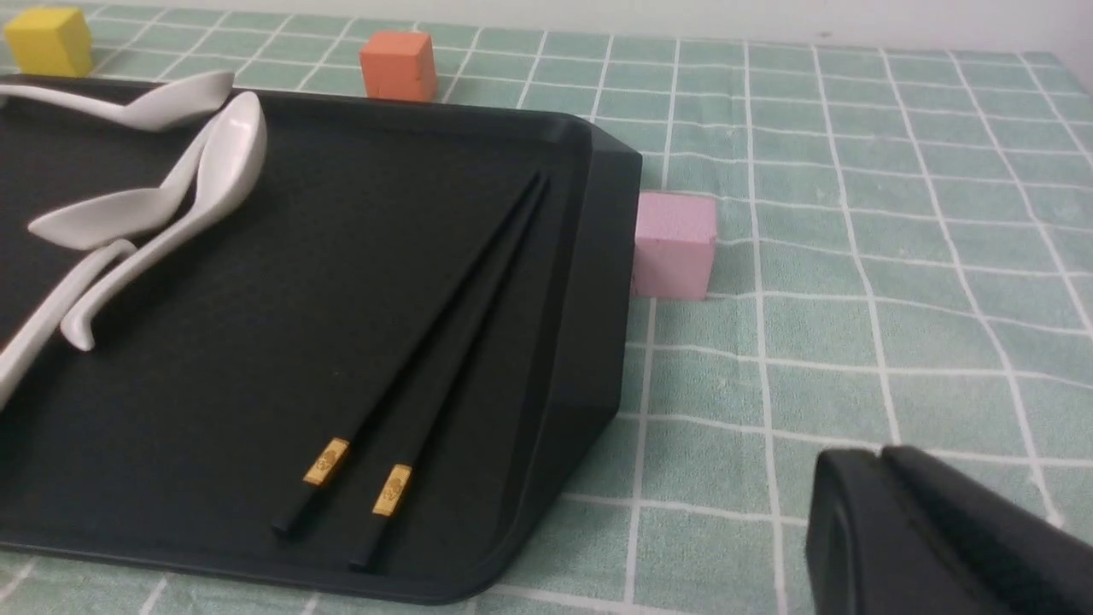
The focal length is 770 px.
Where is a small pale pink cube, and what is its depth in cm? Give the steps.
Position in the image: (673, 243)
Opposite edges: (671, 299), (679, 194)
Size in pixels = √((679 - 671)² + (299 - 194)²) = 105 px
Physical size ≈ 4.5 cm
Depth = focal length · physical size / size in pixels = 770 · 4.5 / 105 = 33.0 cm
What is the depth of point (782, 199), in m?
0.387
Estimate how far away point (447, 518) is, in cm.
25.1
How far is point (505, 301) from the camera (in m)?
0.326
